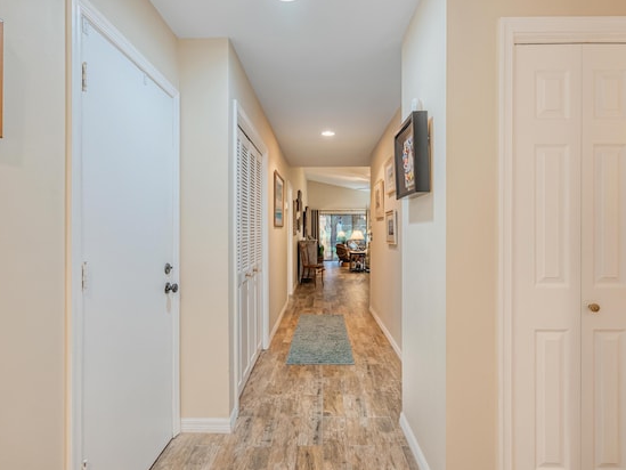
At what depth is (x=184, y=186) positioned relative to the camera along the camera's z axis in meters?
2.13

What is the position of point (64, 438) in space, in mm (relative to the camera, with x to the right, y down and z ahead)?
(-856, 701, 1236)

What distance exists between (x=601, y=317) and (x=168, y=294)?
2100mm

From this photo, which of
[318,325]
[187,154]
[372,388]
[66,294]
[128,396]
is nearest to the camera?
[66,294]

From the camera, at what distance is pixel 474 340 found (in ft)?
4.82

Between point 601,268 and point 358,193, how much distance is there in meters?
11.4

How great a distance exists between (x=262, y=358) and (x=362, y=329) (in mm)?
1500

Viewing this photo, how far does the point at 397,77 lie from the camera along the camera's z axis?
8.73ft

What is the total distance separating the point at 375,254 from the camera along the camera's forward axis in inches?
195

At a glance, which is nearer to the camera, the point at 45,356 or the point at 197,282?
the point at 45,356

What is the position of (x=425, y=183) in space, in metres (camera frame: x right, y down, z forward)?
(0.53, -0.25, 1.65)

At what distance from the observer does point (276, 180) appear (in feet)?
14.6

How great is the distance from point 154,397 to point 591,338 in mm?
2084

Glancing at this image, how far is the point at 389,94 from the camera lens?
301 cm

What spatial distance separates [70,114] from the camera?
1253 mm

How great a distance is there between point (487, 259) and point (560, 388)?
62cm

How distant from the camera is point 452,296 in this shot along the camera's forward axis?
4.79ft

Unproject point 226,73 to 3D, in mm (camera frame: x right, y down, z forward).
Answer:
(-523, -978, 2137)

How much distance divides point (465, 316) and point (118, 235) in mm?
1520

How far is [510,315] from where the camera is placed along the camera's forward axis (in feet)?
4.76

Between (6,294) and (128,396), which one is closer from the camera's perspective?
(6,294)

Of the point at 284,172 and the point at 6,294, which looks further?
the point at 284,172

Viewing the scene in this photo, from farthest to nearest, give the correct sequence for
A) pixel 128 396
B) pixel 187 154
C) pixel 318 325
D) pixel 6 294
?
pixel 318 325 → pixel 187 154 → pixel 128 396 → pixel 6 294
